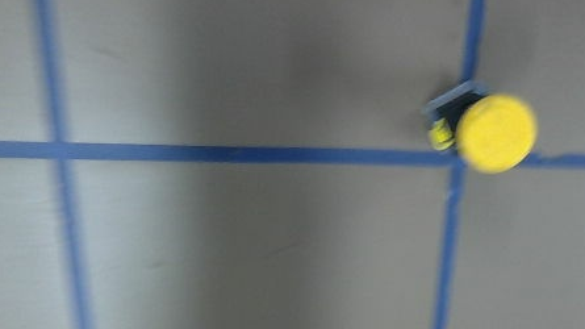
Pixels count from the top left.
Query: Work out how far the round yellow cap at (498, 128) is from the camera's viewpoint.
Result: 0.315 metres
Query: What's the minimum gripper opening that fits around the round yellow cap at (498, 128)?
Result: 0.039 metres
